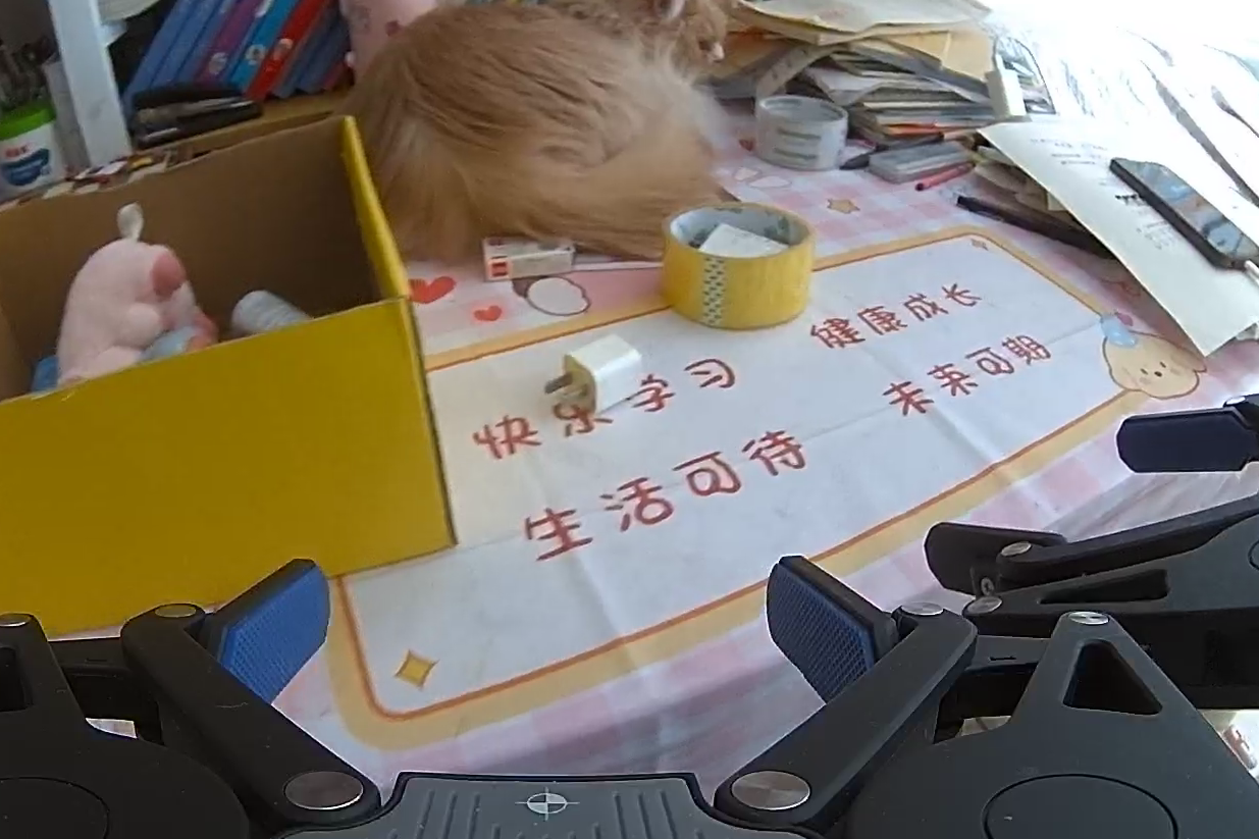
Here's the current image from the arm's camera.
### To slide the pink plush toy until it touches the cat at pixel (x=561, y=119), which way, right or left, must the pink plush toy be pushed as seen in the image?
Right

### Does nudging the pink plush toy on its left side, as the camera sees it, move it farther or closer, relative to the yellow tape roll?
Closer

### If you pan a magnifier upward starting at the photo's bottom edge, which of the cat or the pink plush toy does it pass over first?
The pink plush toy

